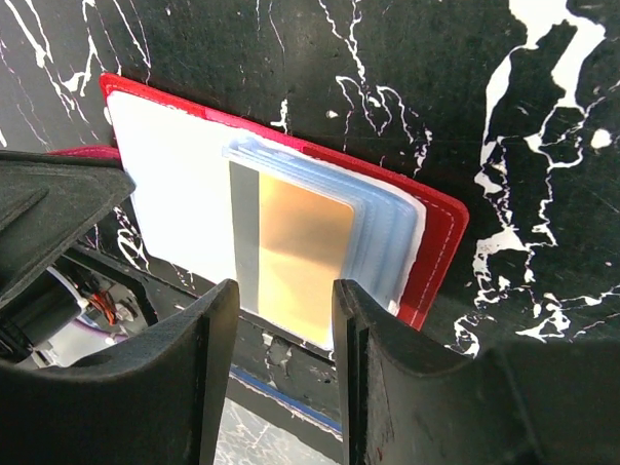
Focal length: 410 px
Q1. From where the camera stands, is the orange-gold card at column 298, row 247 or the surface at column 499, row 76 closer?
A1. The surface at column 499, row 76

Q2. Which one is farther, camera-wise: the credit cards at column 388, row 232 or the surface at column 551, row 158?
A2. The credit cards at column 388, row 232

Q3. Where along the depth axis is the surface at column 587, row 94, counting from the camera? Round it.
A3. 4 in

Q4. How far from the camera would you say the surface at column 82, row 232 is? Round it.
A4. 7 in

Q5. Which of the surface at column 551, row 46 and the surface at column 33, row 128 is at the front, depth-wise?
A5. The surface at column 551, row 46

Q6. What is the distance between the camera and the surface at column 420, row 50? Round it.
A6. 4 in

